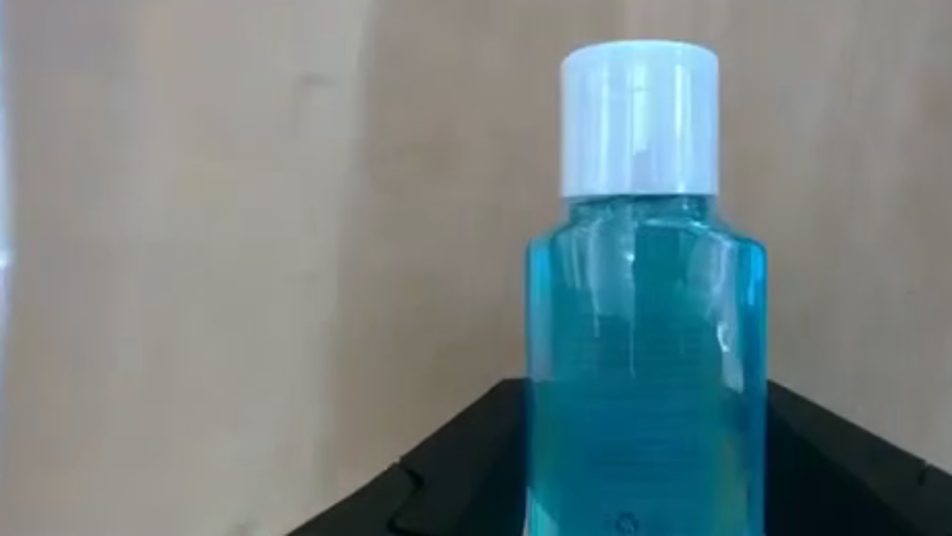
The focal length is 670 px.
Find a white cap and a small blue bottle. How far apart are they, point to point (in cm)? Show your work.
White cap: at (640, 106), depth: about 9.2 cm
Small blue bottle: at (644, 272), depth: about 9.3 cm
Offset across the image: about 2.3 cm
Depth offset = 9.3 - 9.2 = 0.1 cm
Total distance = sqrt(offset across the image^2 + depth offset^2) = sqrt(2.3^2 + 0.1^2) = 2.3 cm
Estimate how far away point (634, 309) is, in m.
0.093
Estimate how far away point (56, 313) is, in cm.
13.4
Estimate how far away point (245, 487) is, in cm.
13.4
